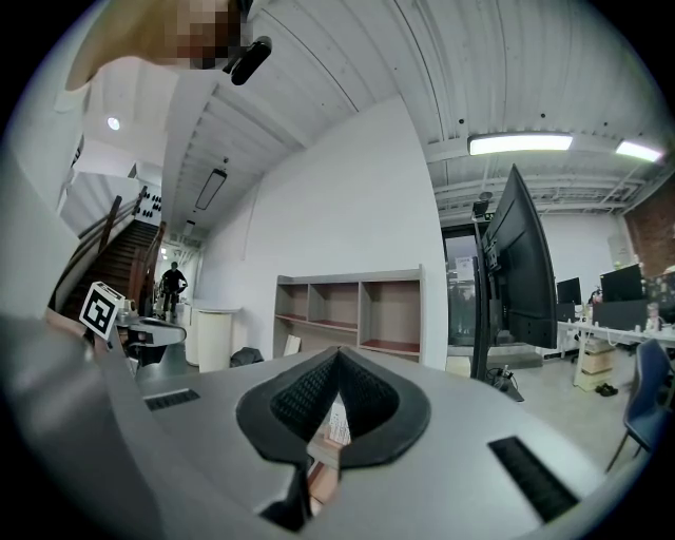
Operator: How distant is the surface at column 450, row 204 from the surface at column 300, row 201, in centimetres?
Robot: About 268.7cm.
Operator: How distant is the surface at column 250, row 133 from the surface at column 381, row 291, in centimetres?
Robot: About 220.2cm.
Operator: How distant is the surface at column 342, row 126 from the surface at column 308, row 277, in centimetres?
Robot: About 145.2cm.
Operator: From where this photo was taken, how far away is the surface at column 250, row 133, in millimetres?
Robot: I'd estimate 1385mm.
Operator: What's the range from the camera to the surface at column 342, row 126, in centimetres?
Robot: Estimated at 122.0cm.
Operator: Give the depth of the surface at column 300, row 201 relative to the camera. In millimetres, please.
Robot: Maybe 1283mm.
